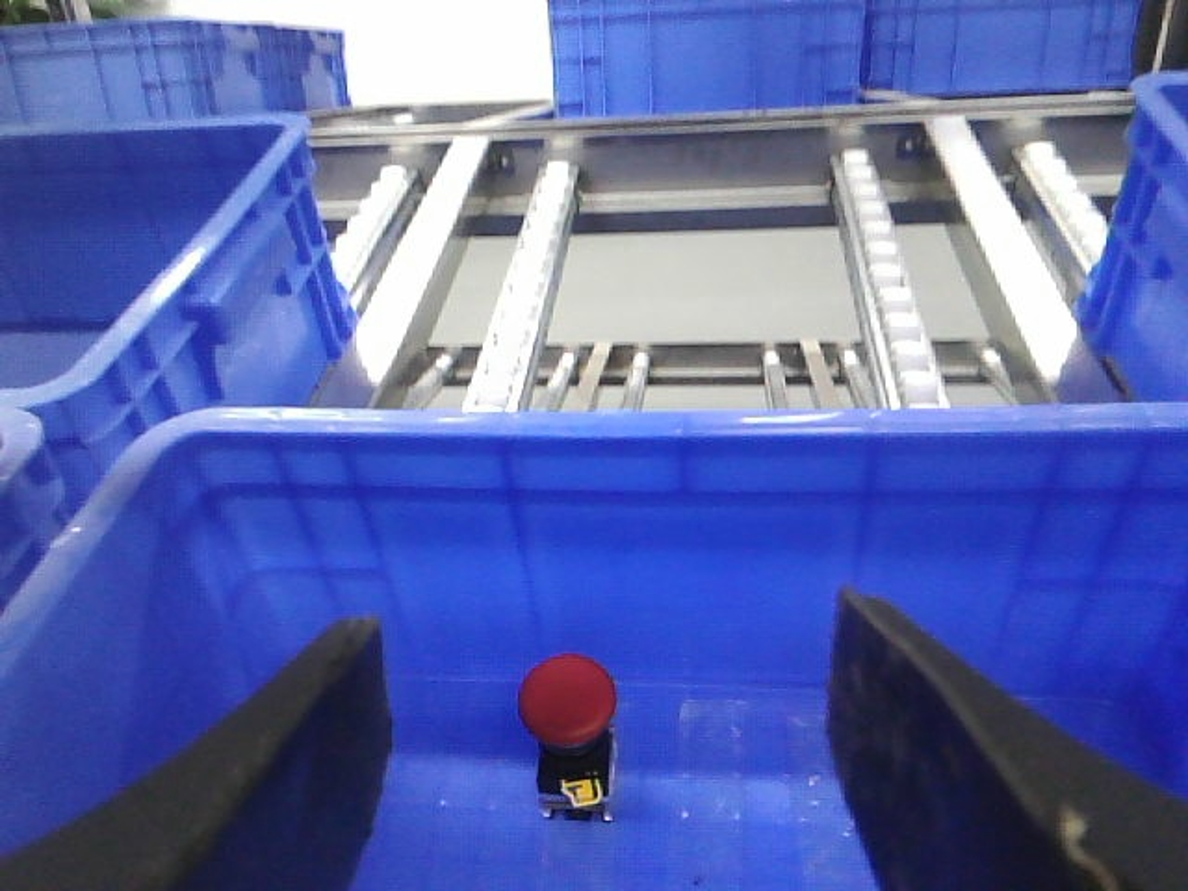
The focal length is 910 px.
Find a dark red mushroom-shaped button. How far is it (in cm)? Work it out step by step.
Position in the image: (567, 695)
Opposite edges: (518, 700), (615, 700)
Apparent span = 615 - 518 = 97 px
True span: about 3.8 cm
Distance = focal length * true span / apparent span = 910 * 3.8 / 97 = 35.6 cm
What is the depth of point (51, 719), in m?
0.297
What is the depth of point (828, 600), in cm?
39.3
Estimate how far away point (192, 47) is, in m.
1.359
